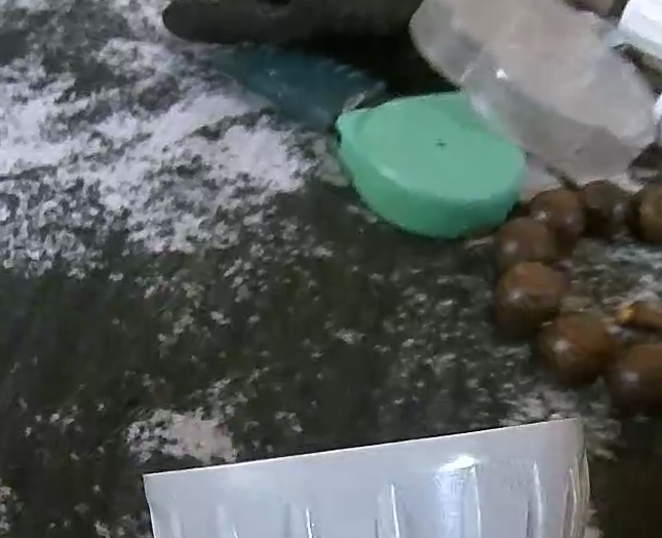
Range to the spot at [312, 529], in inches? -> Roughly 2.9 in.
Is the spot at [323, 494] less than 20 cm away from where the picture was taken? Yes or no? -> Yes.
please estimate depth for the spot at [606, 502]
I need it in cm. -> Close to 15.4 cm.
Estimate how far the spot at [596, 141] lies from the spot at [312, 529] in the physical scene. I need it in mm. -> Looks like 195 mm.
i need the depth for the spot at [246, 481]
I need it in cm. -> About 7.7 cm.
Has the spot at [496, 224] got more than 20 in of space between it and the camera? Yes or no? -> No.
